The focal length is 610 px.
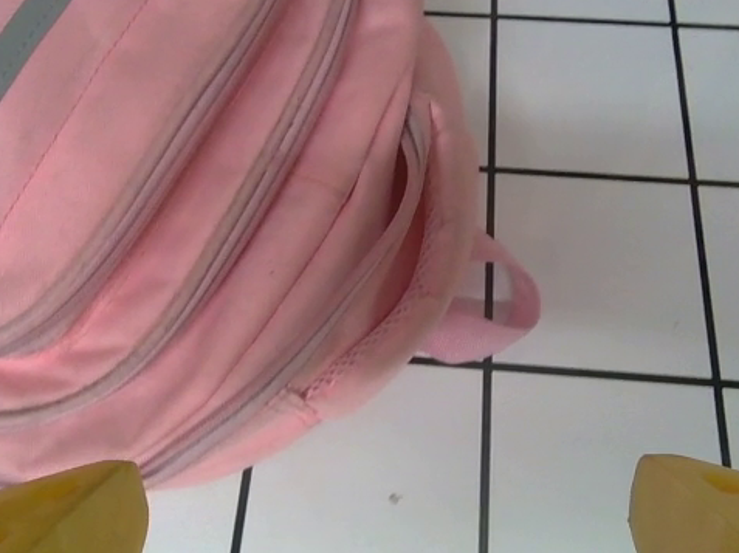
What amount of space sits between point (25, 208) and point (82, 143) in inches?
1.02

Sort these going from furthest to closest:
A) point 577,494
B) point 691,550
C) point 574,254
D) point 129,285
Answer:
point 574,254
point 577,494
point 129,285
point 691,550

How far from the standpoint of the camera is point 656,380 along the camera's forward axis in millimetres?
267

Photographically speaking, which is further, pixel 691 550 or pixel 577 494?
pixel 577 494

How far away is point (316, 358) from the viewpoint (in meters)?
0.219

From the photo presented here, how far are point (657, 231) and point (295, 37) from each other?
0.191 metres

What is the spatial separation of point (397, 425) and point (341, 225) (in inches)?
3.85

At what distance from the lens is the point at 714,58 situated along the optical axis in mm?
326

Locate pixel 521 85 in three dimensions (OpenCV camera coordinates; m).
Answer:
(0.081, -0.102, 0.325)

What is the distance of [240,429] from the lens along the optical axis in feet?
0.698

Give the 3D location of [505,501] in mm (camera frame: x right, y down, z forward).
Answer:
(56, 92, 252)

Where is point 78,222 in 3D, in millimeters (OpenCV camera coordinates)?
(-89, -17, 186)

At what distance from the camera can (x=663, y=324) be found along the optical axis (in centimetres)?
27.6

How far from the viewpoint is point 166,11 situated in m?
0.197

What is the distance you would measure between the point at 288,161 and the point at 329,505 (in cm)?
14.1

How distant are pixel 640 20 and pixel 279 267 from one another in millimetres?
262

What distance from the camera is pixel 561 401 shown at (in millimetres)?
266

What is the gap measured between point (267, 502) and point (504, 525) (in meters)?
0.098

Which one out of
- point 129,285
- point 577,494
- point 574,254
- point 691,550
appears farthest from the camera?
point 574,254

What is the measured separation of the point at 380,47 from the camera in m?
0.235

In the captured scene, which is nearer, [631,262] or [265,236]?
[265,236]

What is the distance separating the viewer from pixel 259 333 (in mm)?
211

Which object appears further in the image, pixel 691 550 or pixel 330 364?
pixel 330 364
